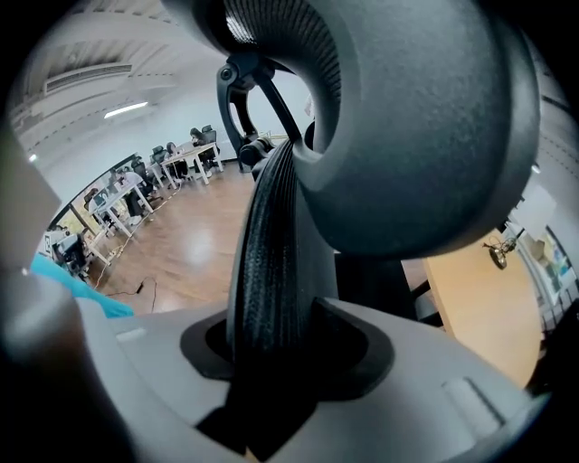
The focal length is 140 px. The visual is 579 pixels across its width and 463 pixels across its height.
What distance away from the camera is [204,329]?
54mm

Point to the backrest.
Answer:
[209,134]
